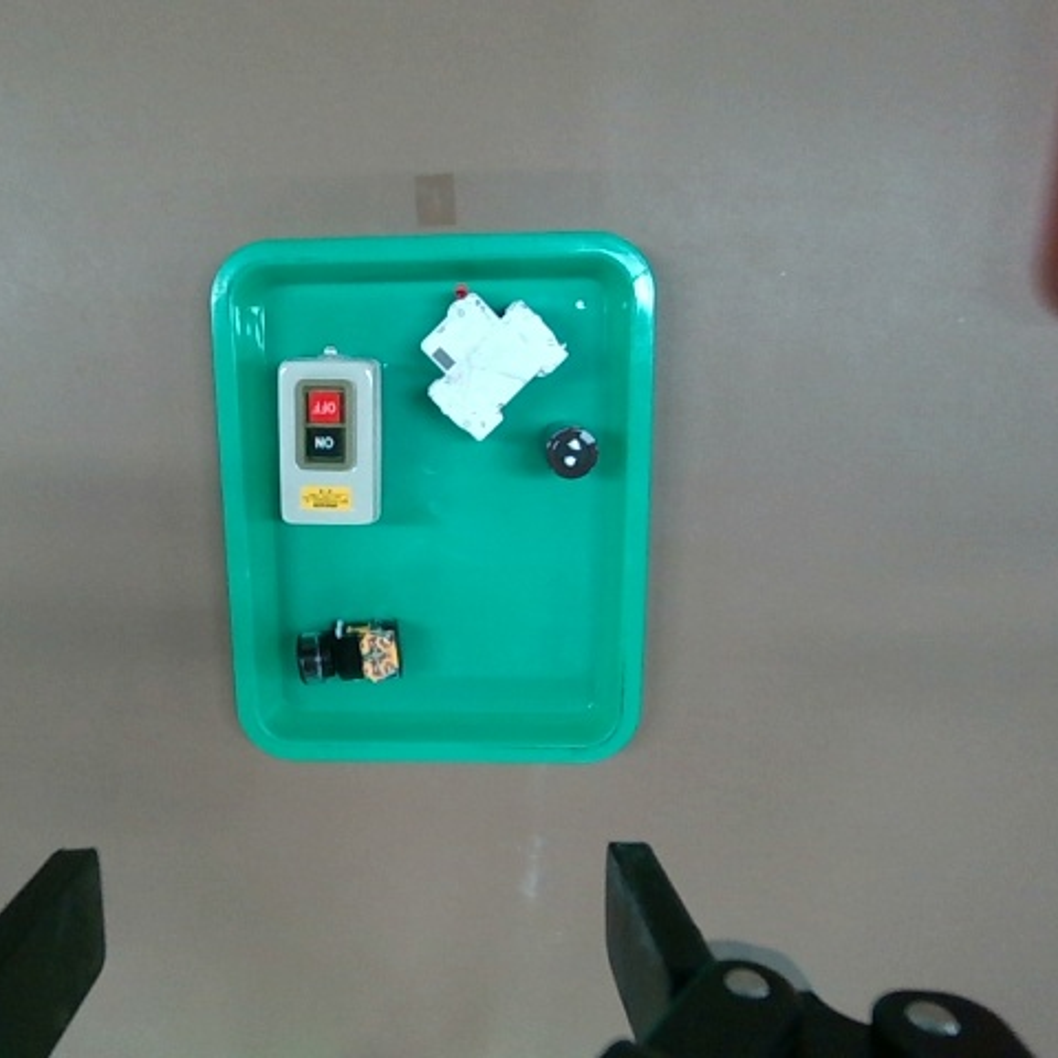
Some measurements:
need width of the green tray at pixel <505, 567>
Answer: roughly 26.1 centimeters
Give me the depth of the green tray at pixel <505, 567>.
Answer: roughly 56.2 centimeters
